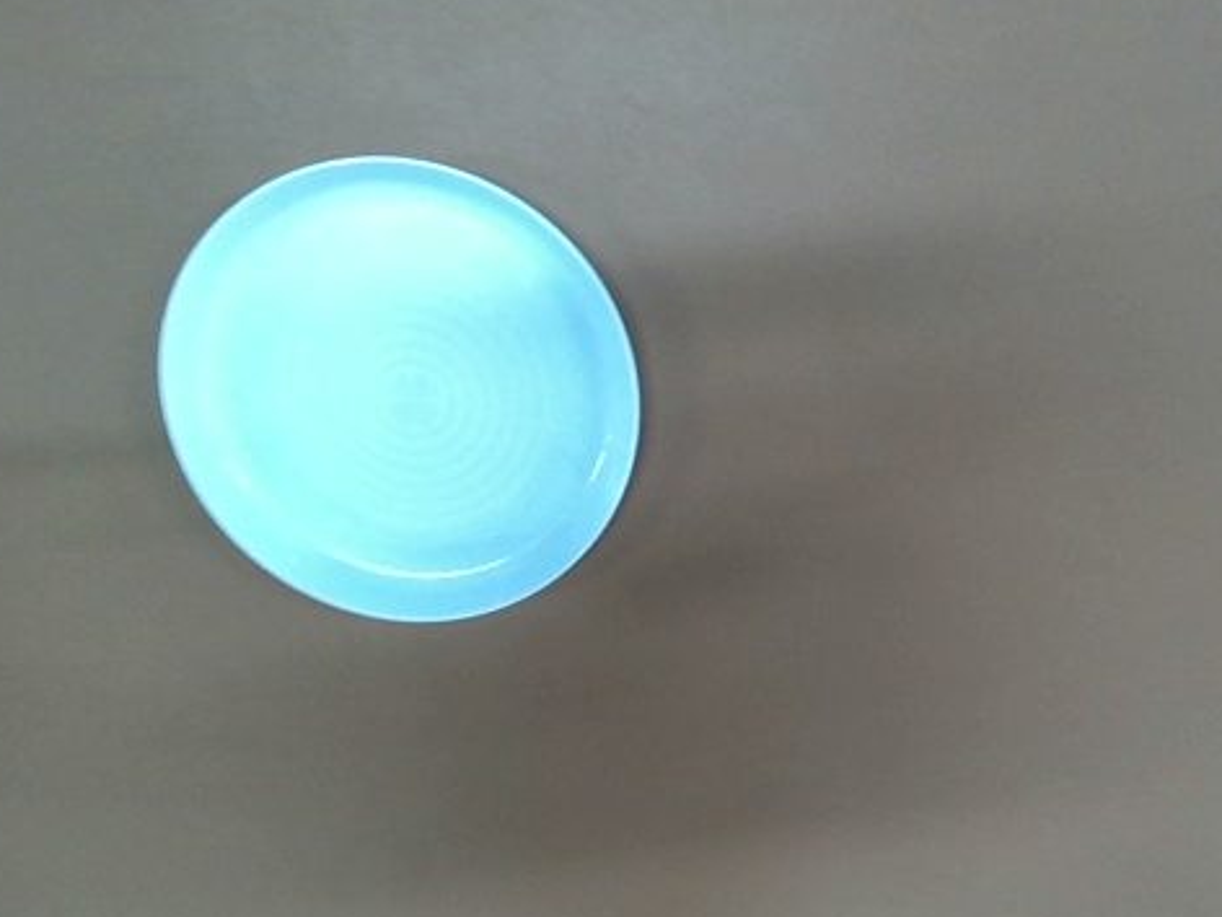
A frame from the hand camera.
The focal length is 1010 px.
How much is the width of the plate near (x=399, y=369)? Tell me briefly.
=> Something like 7.3 inches.
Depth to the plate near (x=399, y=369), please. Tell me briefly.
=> Looks like 16.0 inches.
